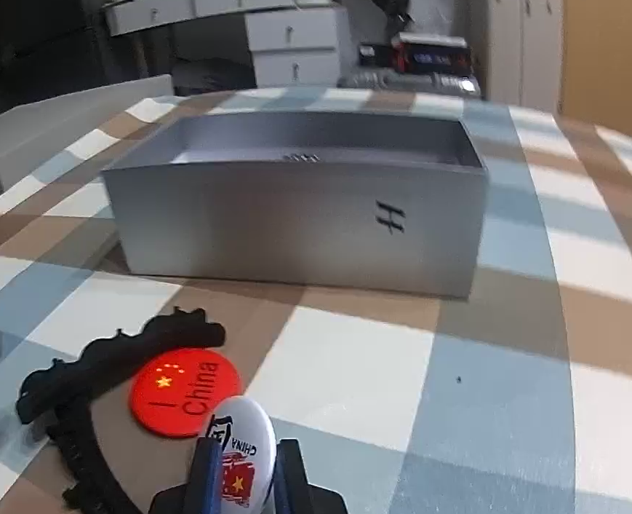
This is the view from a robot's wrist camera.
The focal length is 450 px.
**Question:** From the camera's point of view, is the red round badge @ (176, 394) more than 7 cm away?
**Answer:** yes

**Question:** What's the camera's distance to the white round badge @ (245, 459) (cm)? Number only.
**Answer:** 10.5

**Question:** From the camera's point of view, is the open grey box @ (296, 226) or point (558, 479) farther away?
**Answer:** open grey box @ (296, 226)

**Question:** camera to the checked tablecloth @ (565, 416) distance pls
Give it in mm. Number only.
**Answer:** 147

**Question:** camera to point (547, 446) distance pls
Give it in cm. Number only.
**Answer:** 13.6

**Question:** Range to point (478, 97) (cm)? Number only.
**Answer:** 133.5

